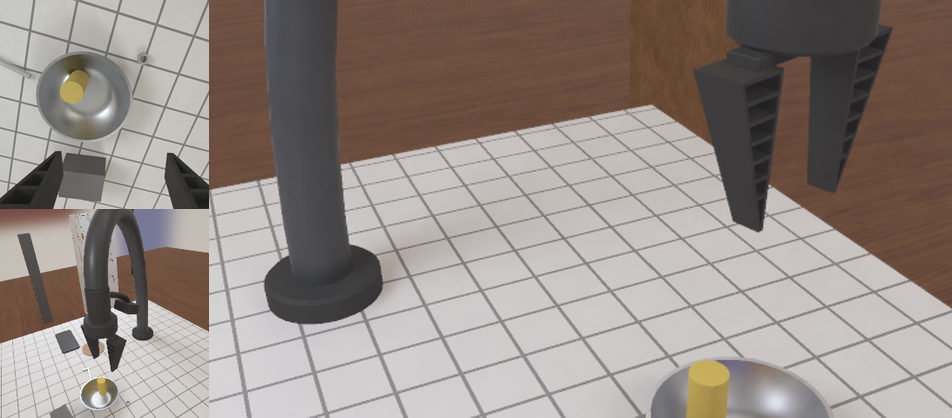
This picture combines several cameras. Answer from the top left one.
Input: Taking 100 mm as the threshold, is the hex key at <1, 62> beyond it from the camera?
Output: yes
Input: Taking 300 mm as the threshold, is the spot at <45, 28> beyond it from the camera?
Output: no
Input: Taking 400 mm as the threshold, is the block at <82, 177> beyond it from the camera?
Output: no
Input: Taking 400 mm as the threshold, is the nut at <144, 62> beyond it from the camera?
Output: no
